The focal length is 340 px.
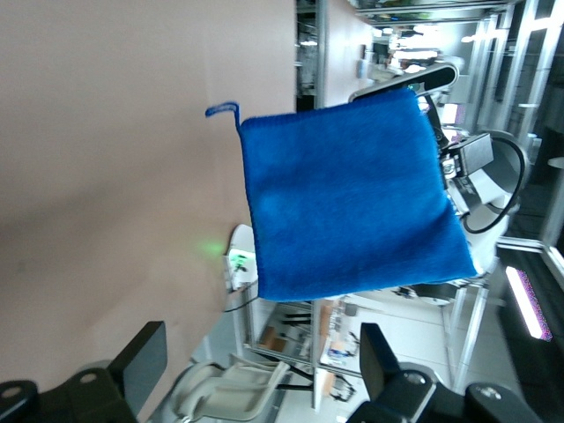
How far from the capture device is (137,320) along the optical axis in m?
0.733

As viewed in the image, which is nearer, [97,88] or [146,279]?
[97,88]

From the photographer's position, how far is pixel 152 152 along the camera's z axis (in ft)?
2.362

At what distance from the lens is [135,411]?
0.124m

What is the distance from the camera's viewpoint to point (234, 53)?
3.316 feet

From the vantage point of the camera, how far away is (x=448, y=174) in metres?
0.416

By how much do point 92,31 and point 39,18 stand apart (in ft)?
0.289

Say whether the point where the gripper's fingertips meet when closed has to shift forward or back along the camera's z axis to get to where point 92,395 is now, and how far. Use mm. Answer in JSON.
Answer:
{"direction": "back", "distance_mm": 67}

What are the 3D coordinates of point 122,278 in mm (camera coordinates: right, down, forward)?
(-323, 125, 679)

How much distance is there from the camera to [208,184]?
950 mm

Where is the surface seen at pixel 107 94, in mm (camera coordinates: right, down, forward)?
(-311, -211, 594)

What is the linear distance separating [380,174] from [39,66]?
0.504 meters

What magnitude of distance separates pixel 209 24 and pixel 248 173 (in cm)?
75.0

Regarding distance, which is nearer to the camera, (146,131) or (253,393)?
(146,131)

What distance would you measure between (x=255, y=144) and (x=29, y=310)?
46.4 centimetres

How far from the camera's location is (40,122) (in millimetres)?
488

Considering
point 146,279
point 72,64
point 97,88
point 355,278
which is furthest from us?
point 146,279

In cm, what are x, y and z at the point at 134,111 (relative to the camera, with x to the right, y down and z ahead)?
(-29.1, -20.1, 65.8)

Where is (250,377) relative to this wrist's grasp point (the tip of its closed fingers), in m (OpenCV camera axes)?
(-0.132, 0.615, 1.254)

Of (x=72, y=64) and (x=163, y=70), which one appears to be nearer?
(x=72, y=64)

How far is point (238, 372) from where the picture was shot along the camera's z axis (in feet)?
4.789

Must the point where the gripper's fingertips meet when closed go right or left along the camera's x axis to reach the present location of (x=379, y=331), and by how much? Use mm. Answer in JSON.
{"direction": "right", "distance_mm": 49}

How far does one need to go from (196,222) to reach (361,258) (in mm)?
709

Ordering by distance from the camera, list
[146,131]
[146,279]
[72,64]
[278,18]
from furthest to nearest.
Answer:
1. [278,18]
2. [146,279]
3. [146,131]
4. [72,64]

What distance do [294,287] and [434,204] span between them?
0.420 feet

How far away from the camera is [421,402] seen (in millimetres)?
95

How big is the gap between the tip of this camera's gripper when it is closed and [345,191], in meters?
0.151
